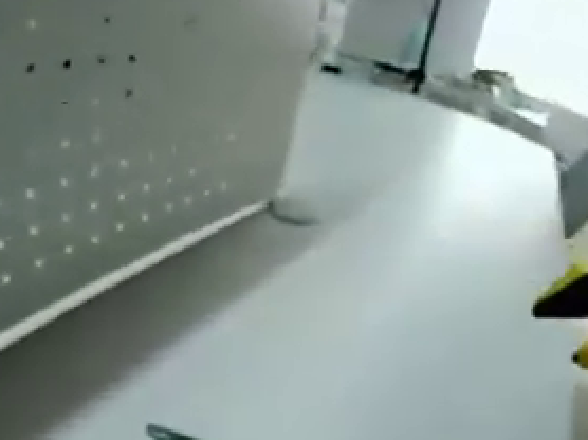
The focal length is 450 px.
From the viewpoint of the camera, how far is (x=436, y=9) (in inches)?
76.44

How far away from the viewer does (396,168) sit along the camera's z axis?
0.784 metres

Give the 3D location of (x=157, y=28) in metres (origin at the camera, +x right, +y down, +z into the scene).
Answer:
(-0.093, -0.134, 0.282)

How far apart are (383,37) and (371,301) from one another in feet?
16.379

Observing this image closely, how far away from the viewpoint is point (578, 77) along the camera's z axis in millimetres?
4101

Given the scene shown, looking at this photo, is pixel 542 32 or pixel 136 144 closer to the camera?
pixel 136 144

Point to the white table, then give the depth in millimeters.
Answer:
[402, 316], 381 millimeters

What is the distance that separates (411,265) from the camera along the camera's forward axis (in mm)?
469

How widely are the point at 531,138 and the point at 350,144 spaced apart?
2.843 metres

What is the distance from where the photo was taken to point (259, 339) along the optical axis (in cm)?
31.9

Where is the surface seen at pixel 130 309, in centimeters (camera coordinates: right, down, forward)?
(-12.4, 6.5, 31.9)

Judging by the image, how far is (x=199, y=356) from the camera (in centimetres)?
29.1

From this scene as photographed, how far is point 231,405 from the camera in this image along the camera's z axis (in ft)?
0.850

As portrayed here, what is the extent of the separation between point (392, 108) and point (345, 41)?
3801 millimetres

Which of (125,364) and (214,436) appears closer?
(214,436)

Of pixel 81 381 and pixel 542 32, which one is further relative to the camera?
pixel 542 32

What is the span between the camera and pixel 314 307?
368 mm

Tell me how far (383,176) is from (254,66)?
1.243 ft
